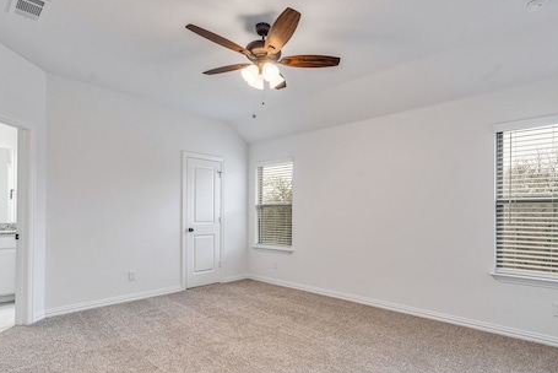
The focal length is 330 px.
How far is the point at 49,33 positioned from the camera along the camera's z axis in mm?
3131

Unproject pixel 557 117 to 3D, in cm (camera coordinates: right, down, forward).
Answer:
(253, -62, 296)

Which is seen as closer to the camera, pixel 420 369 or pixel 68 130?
pixel 420 369

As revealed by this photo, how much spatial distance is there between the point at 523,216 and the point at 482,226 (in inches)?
14.3

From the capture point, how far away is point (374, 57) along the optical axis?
131 inches

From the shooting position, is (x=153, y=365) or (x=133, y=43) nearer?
(x=153, y=365)

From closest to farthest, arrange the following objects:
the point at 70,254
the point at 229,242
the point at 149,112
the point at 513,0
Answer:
1. the point at 513,0
2. the point at 70,254
3. the point at 149,112
4. the point at 229,242

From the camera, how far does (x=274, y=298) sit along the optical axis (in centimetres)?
453

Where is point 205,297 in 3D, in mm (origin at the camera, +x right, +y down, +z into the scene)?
(-1017, 1561, 4607)

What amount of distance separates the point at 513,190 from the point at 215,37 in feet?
10.1

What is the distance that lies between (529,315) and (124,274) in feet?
15.3

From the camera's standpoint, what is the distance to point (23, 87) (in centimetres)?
367

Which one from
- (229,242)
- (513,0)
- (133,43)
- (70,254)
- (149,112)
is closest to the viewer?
(513,0)

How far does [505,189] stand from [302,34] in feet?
8.12

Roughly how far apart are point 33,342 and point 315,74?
12.5 feet

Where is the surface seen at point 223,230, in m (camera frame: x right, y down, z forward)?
(-0.92, 0.75, 5.66)

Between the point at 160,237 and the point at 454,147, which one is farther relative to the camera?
the point at 160,237

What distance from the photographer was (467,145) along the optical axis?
352 centimetres

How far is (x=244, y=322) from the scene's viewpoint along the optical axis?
3.59 m

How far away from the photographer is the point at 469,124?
3.53 metres

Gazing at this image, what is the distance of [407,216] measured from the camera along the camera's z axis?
155 inches

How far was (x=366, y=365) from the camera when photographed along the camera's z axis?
253 centimetres

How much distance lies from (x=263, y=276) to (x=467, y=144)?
3749 millimetres
